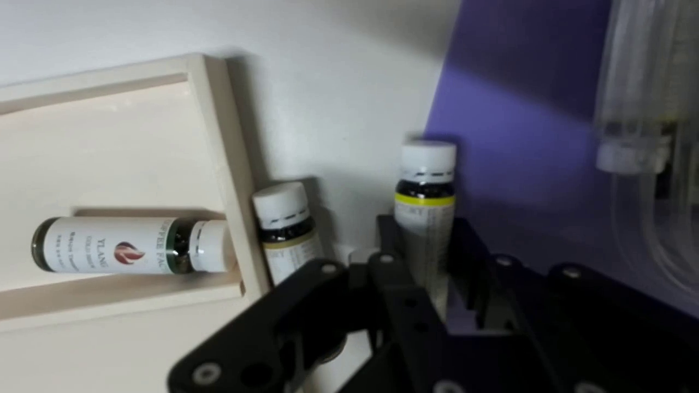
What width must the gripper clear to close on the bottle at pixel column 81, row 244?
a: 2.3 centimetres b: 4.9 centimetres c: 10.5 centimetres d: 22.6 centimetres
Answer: a
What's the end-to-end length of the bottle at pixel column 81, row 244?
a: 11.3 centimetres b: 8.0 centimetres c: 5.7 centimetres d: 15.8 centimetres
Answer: b
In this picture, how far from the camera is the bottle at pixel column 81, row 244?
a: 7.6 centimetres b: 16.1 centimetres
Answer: b
